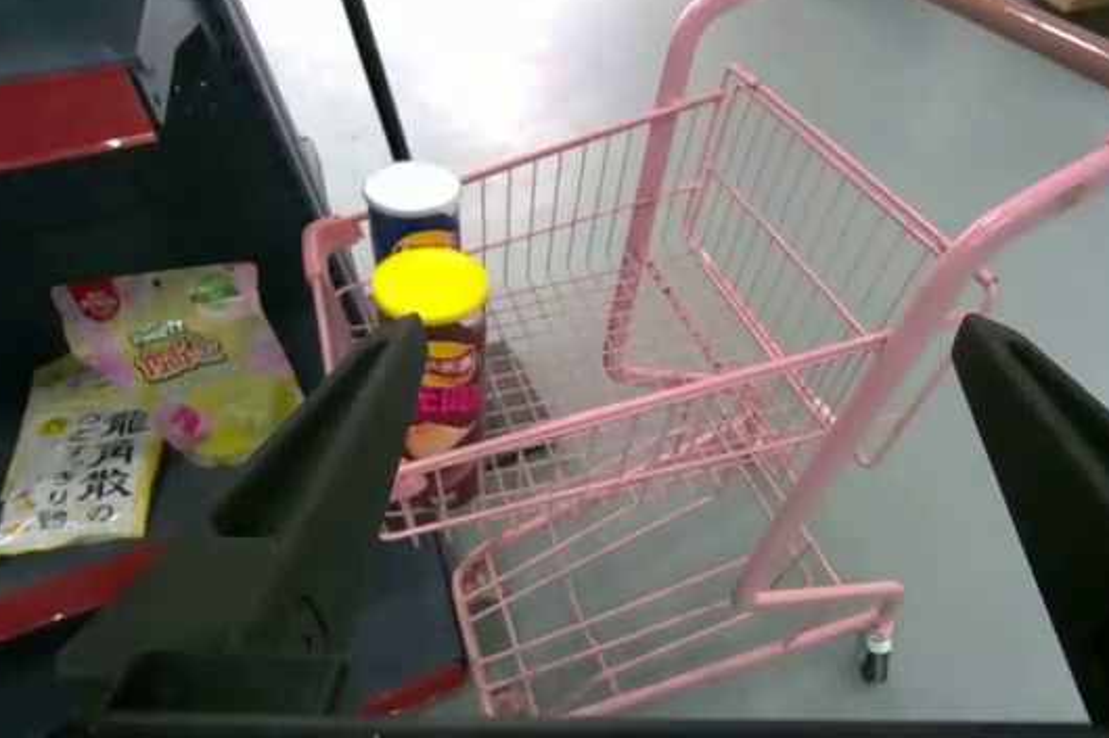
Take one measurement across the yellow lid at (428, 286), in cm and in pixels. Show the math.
Real size ≈ 6.7 cm
Endpoints: (373, 286), (488, 286)
Size in pixels = 488 - 373 = 115 px
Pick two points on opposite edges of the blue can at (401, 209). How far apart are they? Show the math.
Real size ≈ 6.0 cm
Endpoints: (371, 214), (456, 202)
Size in pixels = √((456 - 371)² + (214 - 202)²) = 86 px
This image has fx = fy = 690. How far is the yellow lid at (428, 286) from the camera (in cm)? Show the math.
Distance from the camera = focal length × real size / size in pixels = 690 × 6.7 / 115 = 40.2 cm
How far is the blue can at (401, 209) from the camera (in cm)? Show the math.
Distance from the camera = focal length × real size / size in pixels = 690 × 6.0 / 86 = 48.1 cm
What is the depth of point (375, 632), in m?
0.971
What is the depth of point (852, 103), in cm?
223.1
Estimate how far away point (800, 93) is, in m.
2.269
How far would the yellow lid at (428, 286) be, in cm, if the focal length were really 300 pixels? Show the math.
Distance from the camera = focal length × real size / size in pixels = 300 × 6.7 / 115 = 17.5 cm
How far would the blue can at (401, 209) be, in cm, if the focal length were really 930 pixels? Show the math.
Distance from the camera = focal length × real size / size in pixels = 930 × 6.0 / 86 = 64.9 cm
